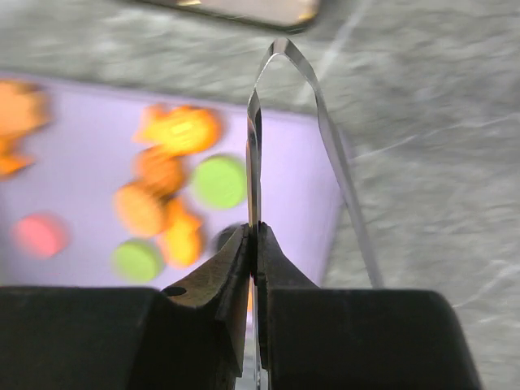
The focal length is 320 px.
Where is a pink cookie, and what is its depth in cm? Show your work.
Position in the image: (41, 233)
Opposite edges: (29, 216), (55, 255)
Size in the image = √((55 − 29)² + (255 − 216)²) = 47 px
Actual size ≈ 4.3 cm
Distance from the camera = focal length × actual size / size in the image = 320 × 4.3 / 47 = 29.3 cm
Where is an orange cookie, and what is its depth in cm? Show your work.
Position in the image: (141, 210)
Opposite edges: (119, 189), (161, 231)
Size in the image = √((161 − 119)² + (231 − 189)²) = 59 px
Actual size ≈ 4.8 cm
Distance from the camera = focal length × actual size / size in the image = 320 × 4.8 / 59 = 26.0 cm
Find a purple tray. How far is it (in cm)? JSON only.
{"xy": [85, 152], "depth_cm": 26.3}
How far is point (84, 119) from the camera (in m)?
0.25
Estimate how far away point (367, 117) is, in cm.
23.0
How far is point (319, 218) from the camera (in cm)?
26.4
